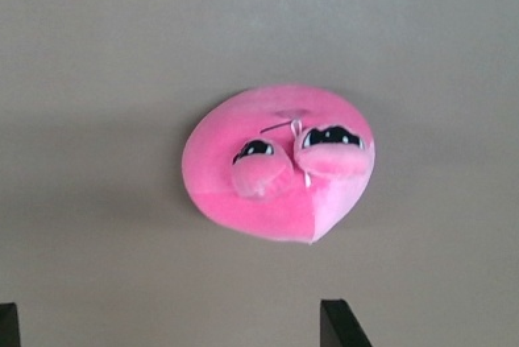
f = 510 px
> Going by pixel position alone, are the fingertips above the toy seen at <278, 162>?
Nope
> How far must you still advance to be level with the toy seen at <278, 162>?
Approx. 22.5 centimetres
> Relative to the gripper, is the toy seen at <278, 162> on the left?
Nope
